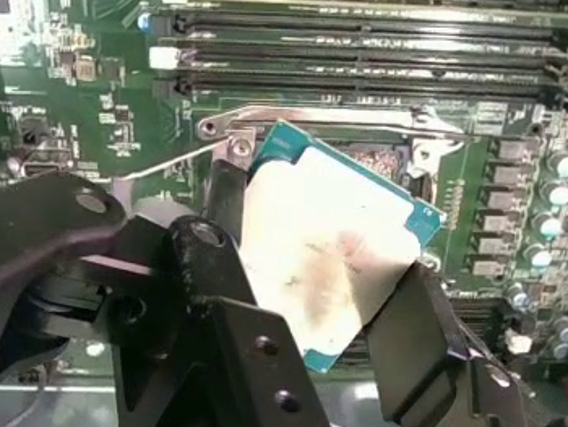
Input: Which object has the greater depth, the cpu at (325, 257) or the surface at (132, 8)?
Output: The surface at (132, 8)
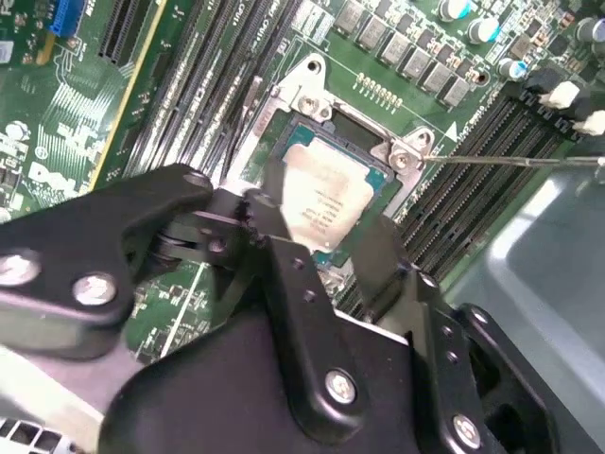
Input: Which object has the greater depth, the surface at (191, 153) or the surface at (216, 234)?
Output: The surface at (191, 153)
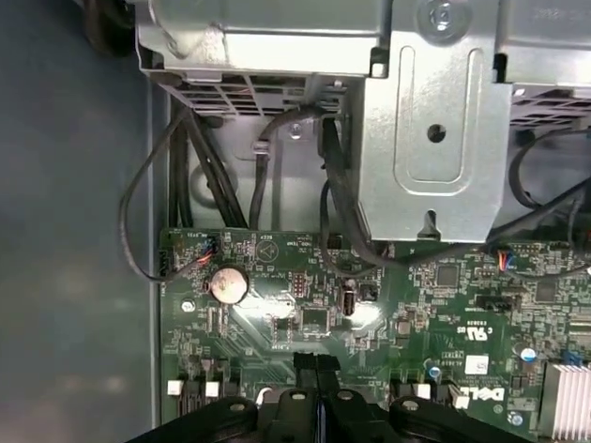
Input: Which object has the greater depth, the surface at (573, 319) or the metal drive cage at (435, 138)?
Output: The surface at (573, 319)
